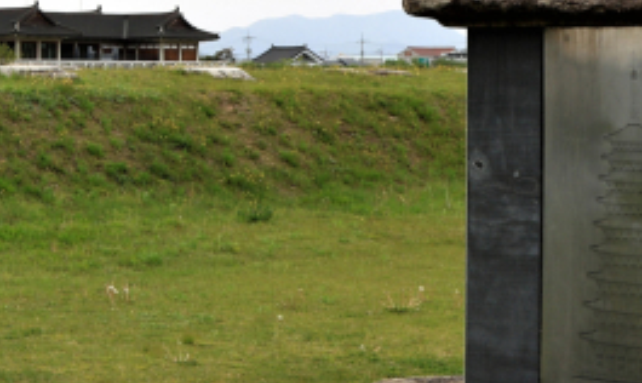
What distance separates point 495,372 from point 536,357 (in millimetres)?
336

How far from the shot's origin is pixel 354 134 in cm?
3209

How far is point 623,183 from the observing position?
9.04 meters

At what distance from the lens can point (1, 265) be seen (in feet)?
61.9

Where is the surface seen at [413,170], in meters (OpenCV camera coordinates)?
(2.20, -0.49, 31.14)

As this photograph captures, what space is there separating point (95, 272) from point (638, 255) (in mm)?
11126

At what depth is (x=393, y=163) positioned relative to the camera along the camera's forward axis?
1224 inches

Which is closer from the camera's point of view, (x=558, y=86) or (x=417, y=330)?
(x=558, y=86)

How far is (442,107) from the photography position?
35.9m

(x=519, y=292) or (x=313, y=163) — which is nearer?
(x=519, y=292)

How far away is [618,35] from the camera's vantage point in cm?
900

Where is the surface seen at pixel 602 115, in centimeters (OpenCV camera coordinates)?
(195, -53, 911)

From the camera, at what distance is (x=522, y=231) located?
30.8ft

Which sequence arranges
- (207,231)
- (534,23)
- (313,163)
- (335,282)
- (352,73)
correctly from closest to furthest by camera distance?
(534,23)
(335,282)
(207,231)
(313,163)
(352,73)

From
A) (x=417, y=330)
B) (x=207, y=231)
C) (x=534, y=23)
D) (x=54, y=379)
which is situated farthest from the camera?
(x=207, y=231)

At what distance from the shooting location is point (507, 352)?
9.47 meters

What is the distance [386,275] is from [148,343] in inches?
245

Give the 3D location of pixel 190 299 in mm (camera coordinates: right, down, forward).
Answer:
(-1693, 1395, 16606)

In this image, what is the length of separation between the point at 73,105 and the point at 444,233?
9435 millimetres

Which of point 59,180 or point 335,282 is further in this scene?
point 59,180

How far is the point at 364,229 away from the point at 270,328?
9.79 meters

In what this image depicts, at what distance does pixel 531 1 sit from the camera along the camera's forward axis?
8.90 meters

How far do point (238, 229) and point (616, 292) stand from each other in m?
14.5
